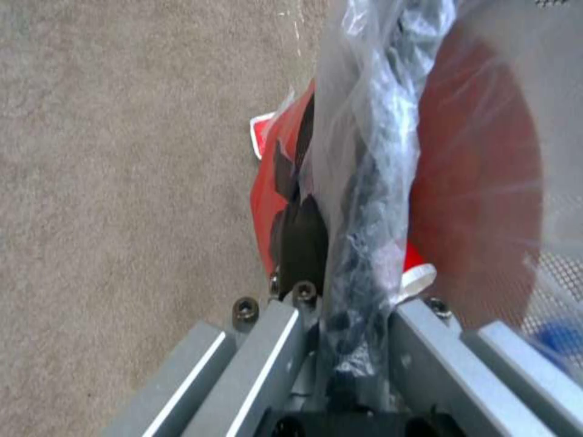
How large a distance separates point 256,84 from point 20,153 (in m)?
0.281

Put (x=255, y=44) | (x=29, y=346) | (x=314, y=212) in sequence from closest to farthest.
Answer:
(x=314, y=212)
(x=29, y=346)
(x=255, y=44)

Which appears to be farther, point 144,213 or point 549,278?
point 144,213

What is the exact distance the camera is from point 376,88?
0.077 meters

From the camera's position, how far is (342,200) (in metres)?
0.083

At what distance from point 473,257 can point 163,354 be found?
33.6 cm

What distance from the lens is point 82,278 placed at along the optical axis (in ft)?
1.090

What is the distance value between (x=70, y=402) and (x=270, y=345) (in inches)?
14.20

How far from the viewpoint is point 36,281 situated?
1.042 ft

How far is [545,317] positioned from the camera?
0.188 meters

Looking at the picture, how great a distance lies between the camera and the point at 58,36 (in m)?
0.342

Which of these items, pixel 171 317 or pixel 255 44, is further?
pixel 255 44

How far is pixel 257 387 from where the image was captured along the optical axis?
0.221 ft

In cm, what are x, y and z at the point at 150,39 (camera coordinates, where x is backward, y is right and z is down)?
(-37.7, -17.9, -16.9)

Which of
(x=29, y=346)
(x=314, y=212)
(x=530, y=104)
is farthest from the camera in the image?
(x=29, y=346)

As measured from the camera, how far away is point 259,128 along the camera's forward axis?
41.5cm

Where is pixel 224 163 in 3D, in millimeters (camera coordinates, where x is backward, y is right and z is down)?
(-397, -89, -53)

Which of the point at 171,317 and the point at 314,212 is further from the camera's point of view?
the point at 171,317

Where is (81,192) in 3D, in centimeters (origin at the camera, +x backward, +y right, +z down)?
(-33.8, -24.1, -2.1)

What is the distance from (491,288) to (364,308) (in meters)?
0.181

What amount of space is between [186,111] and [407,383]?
0.371m

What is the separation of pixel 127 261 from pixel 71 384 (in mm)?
113

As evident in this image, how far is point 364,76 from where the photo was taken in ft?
0.264
